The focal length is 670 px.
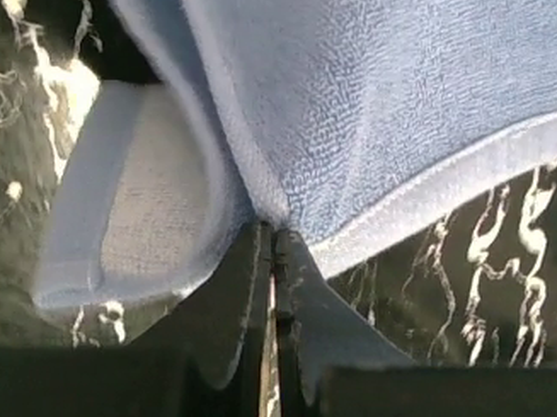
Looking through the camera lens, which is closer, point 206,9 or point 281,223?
point 281,223

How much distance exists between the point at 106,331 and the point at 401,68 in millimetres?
208

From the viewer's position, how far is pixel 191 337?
0.09 meters

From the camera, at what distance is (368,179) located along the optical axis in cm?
15.5

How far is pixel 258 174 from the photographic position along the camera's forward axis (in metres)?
0.15

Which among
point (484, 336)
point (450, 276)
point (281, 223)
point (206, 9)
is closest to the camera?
point (281, 223)

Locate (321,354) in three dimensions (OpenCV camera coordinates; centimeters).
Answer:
(0.5, 1.7, 7.9)

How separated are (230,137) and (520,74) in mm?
79

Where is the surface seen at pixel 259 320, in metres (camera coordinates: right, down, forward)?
(-0.003, 0.015, 0.092)

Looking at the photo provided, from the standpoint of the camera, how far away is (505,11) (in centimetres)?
17.0

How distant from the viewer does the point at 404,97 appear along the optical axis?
0.16 m

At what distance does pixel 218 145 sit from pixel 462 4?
0.07m

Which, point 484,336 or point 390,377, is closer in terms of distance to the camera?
point 390,377

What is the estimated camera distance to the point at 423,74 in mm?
161

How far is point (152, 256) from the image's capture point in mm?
168

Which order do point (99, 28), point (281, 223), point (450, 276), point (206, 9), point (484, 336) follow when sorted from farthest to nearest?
point (484, 336)
point (450, 276)
point (99, 28)
point (206, 9)
point (281, 223)

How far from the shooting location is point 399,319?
39.6 cm

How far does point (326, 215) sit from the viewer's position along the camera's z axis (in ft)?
0.50

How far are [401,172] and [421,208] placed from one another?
11 mm

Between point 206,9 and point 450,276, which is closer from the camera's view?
point 206,9

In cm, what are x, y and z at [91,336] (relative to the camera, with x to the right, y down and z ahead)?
(-8.6, 5.8, 30.9)

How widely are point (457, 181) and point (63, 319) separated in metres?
0.20
